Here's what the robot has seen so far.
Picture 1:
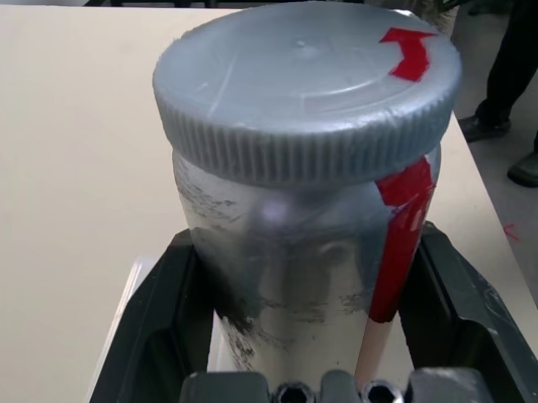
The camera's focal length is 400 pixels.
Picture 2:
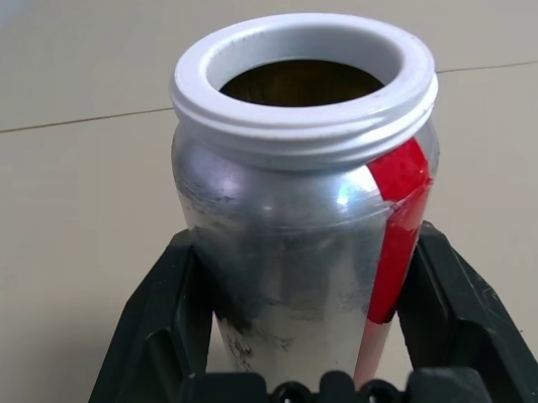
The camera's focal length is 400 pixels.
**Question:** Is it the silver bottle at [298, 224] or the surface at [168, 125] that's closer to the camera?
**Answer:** silver bottle at [298, 224]

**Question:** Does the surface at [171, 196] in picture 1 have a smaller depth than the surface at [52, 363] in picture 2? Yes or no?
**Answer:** No.

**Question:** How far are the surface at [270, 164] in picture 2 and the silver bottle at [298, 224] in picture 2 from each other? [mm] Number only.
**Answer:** 12

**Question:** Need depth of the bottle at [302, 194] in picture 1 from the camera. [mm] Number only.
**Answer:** 71

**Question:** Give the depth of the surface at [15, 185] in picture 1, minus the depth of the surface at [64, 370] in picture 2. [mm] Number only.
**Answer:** 149

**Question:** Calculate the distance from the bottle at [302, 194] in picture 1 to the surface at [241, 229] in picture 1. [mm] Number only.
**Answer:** 16

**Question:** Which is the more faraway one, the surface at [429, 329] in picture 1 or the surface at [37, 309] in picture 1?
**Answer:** surface at [37, 309] in picture 1

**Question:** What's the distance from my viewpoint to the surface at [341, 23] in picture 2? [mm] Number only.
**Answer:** 84

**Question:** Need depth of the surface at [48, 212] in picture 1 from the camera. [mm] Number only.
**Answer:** 319

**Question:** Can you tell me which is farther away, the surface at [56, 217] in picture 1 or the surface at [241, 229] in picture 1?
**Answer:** surface at [56, 217] in picture 1

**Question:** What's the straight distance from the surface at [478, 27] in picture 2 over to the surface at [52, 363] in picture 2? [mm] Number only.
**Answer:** 592

